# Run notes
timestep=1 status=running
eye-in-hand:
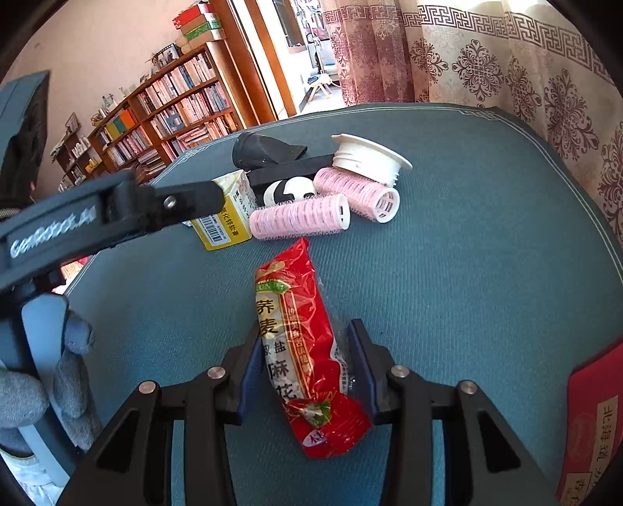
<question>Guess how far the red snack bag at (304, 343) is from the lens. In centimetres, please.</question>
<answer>9.6 cm</answer>
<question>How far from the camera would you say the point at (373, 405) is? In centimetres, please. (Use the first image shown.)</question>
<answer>6.4 cm</answer>
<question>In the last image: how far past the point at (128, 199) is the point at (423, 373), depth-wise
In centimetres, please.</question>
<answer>3.3 cm</answer>
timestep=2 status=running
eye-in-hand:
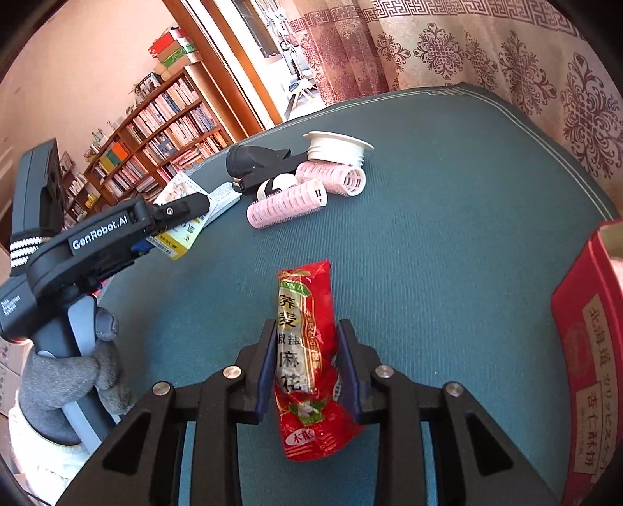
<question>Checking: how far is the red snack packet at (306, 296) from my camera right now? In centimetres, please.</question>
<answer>11.3 cm</answer>
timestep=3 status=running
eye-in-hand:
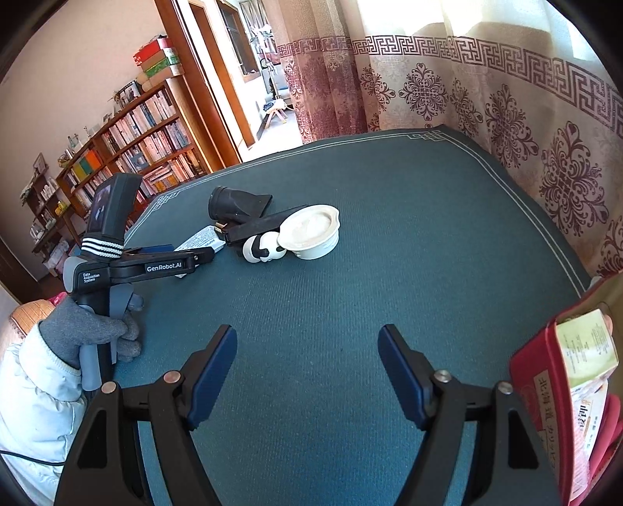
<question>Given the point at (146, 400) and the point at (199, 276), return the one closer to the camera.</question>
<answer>The point at (146, 400)</answer>
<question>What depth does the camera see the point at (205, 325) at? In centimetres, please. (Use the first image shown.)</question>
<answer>14.9 cm</answer>
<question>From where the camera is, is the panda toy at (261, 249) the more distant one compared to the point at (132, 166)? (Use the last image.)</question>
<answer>No</answer>
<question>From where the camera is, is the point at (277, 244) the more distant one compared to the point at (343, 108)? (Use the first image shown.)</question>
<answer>No</answer>
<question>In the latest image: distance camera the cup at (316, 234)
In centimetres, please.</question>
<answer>22.4 cm</answer>
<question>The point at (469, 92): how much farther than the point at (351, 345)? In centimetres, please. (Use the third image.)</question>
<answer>7.2 cm</answer>
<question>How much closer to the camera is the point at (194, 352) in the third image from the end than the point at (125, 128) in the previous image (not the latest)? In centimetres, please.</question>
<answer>110.3 cm</answer>
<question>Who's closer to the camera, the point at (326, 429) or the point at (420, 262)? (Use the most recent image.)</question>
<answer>The point at (326, 429)</answer>
